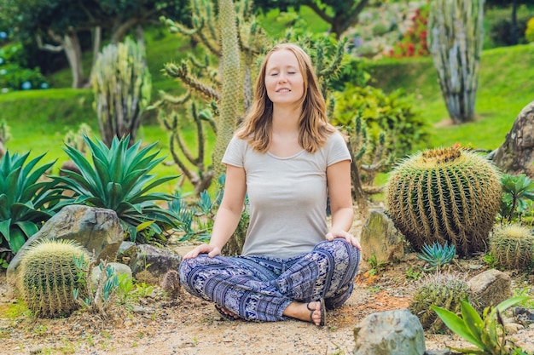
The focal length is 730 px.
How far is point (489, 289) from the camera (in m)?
4.023
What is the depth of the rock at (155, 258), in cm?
510.9
